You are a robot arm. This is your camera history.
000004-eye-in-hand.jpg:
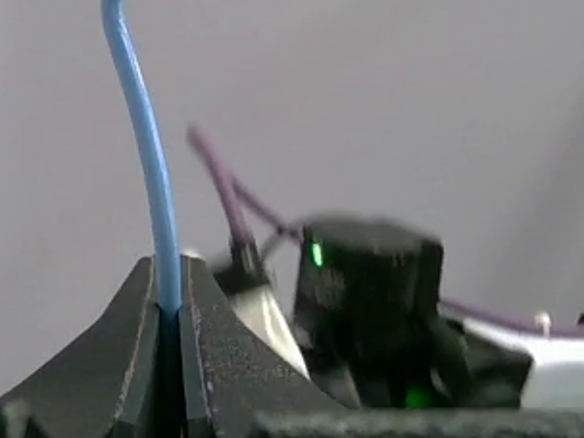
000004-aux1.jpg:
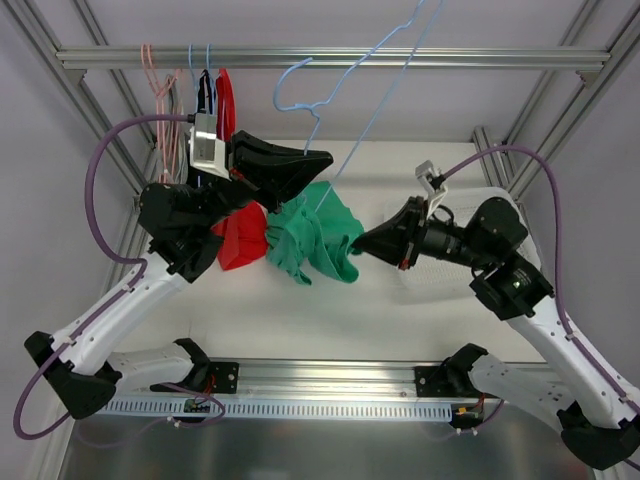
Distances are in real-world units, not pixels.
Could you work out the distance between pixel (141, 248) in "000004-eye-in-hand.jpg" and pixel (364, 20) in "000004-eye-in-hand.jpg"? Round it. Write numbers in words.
Thirty-one centimetres

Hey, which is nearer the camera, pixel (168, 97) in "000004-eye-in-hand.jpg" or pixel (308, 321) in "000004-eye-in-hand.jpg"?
Pixel (308, 321) in "000004-eye-in-hand.jpg"

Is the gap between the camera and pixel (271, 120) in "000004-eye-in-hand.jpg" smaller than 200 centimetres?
Yes

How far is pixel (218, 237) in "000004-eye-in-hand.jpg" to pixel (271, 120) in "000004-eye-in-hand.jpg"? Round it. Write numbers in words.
Thirteen centimetres

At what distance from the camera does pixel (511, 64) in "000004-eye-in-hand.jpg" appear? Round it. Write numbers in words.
Seventy centimetres

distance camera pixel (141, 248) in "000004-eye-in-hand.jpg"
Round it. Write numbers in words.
Seventy-six centimetres

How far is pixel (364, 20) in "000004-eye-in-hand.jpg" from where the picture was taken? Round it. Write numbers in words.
Sixty-nine centimetres

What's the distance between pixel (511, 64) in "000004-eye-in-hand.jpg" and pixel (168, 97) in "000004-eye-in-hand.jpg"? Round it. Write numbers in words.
Thirty-one centimetres

